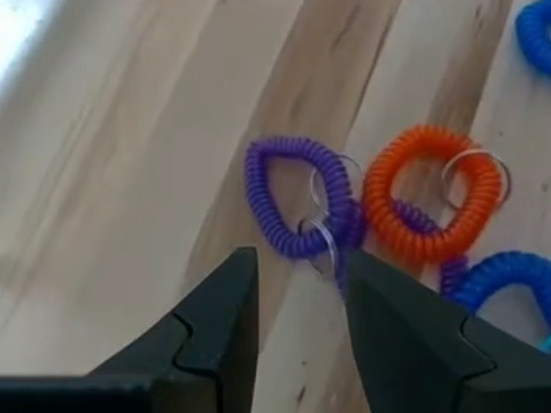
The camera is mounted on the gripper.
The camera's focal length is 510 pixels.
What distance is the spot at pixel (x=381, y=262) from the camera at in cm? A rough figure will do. It's about 10cm away.
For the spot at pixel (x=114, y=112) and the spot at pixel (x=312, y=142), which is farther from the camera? Farther: the spot at pixel (x=114, y=112)
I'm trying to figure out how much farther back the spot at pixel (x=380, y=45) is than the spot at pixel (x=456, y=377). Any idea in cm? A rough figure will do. Around 16cm, I think.
